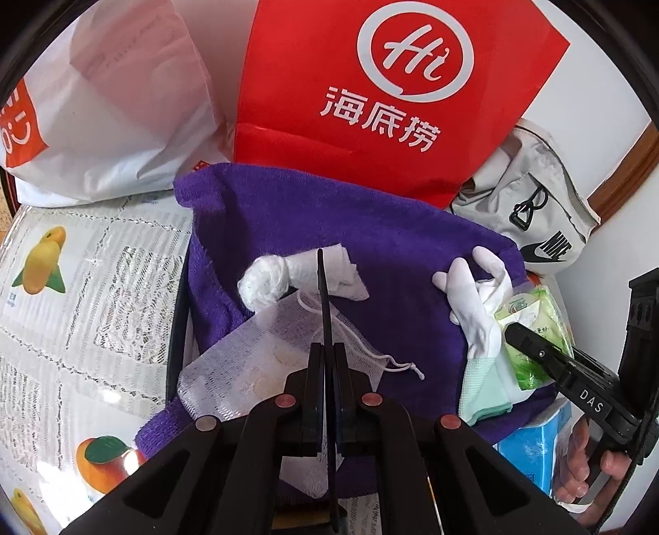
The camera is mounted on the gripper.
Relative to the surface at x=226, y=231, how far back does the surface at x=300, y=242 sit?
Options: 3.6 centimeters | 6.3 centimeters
3.6 centimeters
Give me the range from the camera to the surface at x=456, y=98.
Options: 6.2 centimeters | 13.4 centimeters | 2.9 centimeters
13.4 centimeters
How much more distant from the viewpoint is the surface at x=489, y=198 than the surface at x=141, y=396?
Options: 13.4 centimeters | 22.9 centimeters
13.4 centimeters
